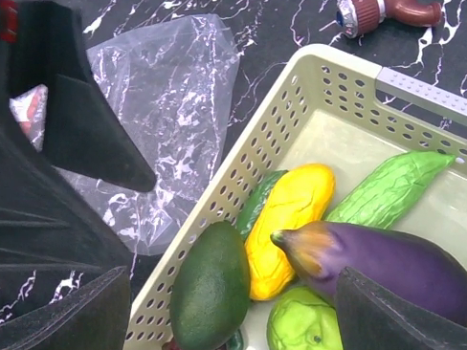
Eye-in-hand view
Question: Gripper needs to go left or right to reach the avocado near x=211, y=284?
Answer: left

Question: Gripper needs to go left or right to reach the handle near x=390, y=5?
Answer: right

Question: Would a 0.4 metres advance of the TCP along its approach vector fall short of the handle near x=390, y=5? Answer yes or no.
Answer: no

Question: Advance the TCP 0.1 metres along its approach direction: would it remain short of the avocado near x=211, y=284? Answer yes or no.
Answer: no

